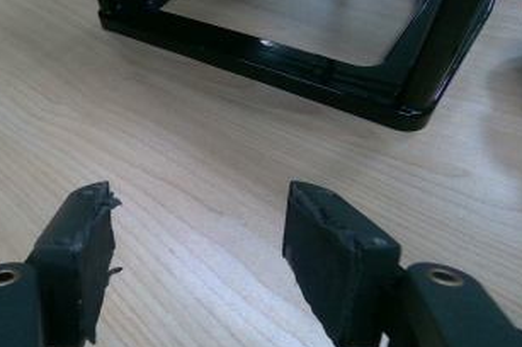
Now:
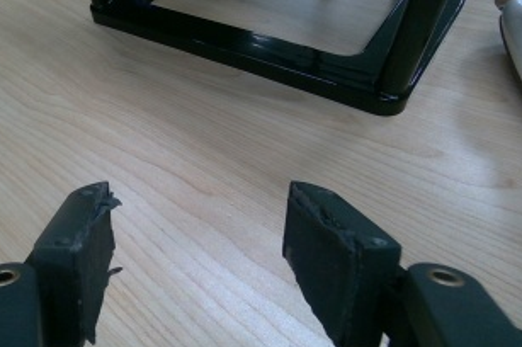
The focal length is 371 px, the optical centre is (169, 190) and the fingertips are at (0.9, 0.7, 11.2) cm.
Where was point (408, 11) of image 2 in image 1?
[436, 23]
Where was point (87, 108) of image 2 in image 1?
[94, 118]
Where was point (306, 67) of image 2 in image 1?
[322, 77]
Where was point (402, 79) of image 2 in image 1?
[426, 92]
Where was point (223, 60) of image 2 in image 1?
[236, 70]
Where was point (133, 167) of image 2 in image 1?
[141, 182]
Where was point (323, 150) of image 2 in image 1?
[341, 167]
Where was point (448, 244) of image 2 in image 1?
[475, 272]
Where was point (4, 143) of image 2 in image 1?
[9, 155]
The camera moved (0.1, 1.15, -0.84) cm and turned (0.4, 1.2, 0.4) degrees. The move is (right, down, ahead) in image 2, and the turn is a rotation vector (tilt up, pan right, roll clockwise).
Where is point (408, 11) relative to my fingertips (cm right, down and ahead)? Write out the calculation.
In image 1: (436, 23)
Lens distortion: small
Without the rotation = (436, 23) rotated by (-0.4, -1.2, -0.4) degrees = (422, 27)
Shift in y = 27 − 11 = 16 px
Pixels from centre = 27 − 190 = -163 px
Depth = (focal length × move down − pixels from centre × move ahead) / shift = (371 × 1.15 − (-163) × (-0.84)) / 16 = (426.65 − 136.92) / 16 = 289.73 / 16 = 18.1 cm
Right of the camera ≈ 11.8 cm
Down from the camera ≈ -8.8 cm
Offset = (right, down, depth) − fingertips = (11.8, -8.8, 18.1) − (0.9, 0.7, 11.2) = (10.9, -9.5, 6.9) cm
Between the fingers? no
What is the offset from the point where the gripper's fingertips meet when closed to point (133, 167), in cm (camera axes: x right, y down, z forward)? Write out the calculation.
In image 1: (141, 182)
Lens distortion: small
Without the rotation = (141, 182) rotated by (-0.4, -1.2, -0.4) degrees = (133, 185)
Shift in y = 185 − 167 = 18 px
Pixels from centre = 185 − 190 = -5 px
Depth = (focal length × move down − pixels from centre × move ahead) / shift = (371 × 1.15 − (-5) × (-0.84)) / 18 = (426.65 − 4.2) / 18 = 422.45 / 18 = 23.5 cm
Right of the camera = (x − centre x) × depth / focal length = (133 − 169) × 23.5 / 371 = -2.3 cm
Down from the camera = (y − centre y) × depth / focal length = (167 − 190) × 23.5 / 371 = -1.5 cm
Offset = (right, down, depth) − fingertips = (-2.3, -1.5, 23.5) − (0.9, 0.7, 11.2) = (-3.2, -2.2, 12.3) cm
Between the fingers? no
